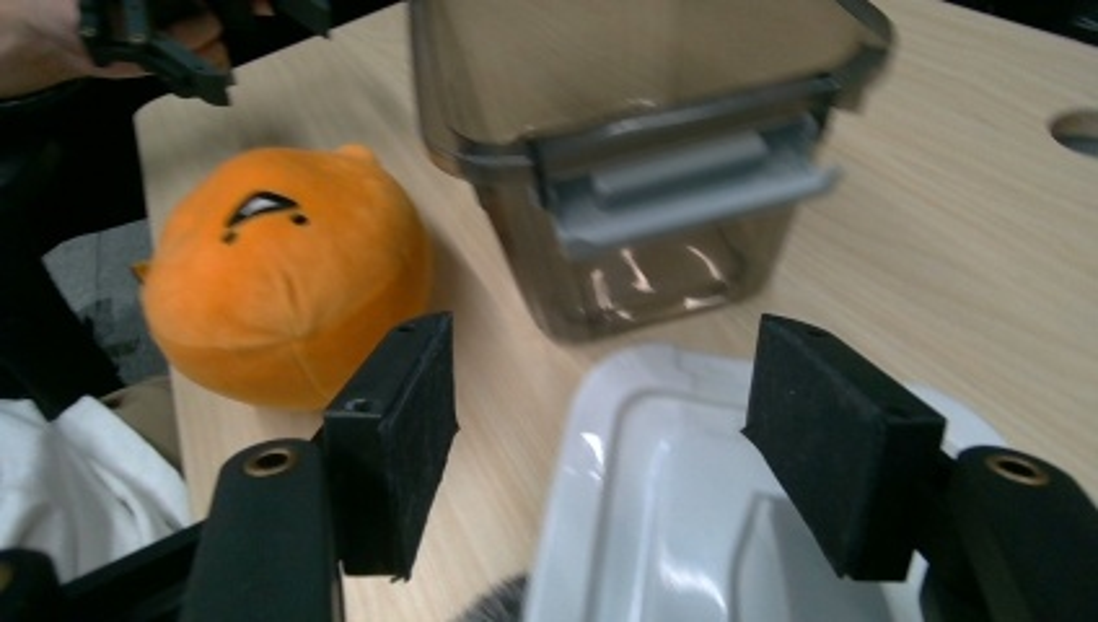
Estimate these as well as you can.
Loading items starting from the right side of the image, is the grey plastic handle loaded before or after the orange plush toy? Before
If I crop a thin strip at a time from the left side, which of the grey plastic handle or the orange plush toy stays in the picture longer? The grey plastic handle
